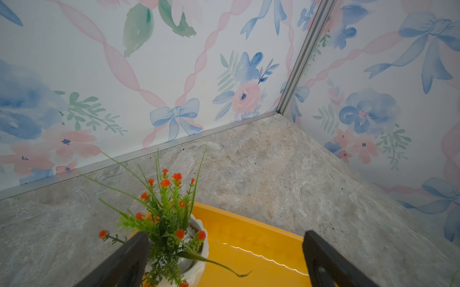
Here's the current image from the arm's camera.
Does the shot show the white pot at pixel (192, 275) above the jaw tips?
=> No.
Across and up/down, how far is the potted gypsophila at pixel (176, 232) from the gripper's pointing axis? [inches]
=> Shift 2.0 in to the left and 2.2 in down.
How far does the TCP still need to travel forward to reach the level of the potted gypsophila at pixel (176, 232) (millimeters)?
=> 45 mm ahead.
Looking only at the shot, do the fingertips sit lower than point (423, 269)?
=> No.
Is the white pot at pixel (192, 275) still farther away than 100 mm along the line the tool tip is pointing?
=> no
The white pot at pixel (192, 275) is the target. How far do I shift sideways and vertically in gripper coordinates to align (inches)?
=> The sideways and vertical offset from the gripper's axis to the white pot at pixel (192, 275) is 1.7 in to the left and 5.5 in down.
